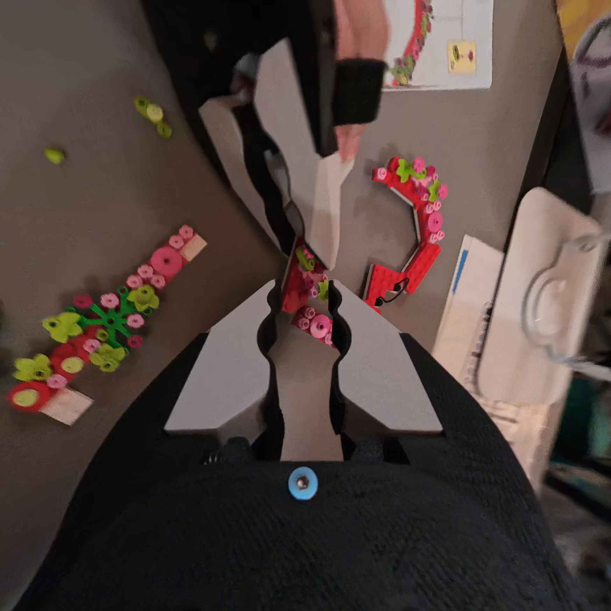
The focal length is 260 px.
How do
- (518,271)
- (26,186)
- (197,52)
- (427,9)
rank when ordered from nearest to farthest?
(197,52) → (26,186) → (427,9) → (518,271)

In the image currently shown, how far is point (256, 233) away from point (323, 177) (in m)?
0.07

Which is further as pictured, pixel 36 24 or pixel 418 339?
pixel 418 339

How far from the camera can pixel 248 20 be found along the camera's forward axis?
9.5 centimetres

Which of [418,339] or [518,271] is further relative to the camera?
[518,271]

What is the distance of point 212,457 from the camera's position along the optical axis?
0.203 ft

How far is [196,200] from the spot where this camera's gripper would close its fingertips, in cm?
8.6

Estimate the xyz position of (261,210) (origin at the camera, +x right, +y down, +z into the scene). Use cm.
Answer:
(-2.6, -5.6, 15.0)

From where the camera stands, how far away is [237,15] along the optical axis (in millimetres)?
93

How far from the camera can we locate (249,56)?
12.2 centimetres

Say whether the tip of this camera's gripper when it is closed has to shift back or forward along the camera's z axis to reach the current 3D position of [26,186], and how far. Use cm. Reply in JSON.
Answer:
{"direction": "back", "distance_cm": 2.2}

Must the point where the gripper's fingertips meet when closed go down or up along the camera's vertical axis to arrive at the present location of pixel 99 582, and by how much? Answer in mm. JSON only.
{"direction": "down", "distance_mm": 56}

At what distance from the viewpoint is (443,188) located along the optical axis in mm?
199

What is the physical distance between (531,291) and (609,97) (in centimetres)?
20.3

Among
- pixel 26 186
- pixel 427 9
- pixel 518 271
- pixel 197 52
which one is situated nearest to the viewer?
pixel 197 52

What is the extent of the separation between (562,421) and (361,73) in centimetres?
219.0

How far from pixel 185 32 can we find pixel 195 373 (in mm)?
142

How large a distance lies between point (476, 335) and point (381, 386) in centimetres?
24.4

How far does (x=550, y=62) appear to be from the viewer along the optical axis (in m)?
0.26

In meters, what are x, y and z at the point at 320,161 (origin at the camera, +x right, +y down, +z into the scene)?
(0.007, -0.063, 0.112)

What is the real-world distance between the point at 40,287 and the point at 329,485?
0.579 ft

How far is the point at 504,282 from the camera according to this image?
0.865 feet

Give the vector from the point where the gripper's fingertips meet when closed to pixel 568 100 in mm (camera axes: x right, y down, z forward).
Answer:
(281, -205, 120)

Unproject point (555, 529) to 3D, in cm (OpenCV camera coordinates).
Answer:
(197.4, 176.8, 202.4)

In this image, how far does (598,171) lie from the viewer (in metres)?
0.29

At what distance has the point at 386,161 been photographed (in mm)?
205

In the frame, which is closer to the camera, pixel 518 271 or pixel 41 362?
pixel 41 362
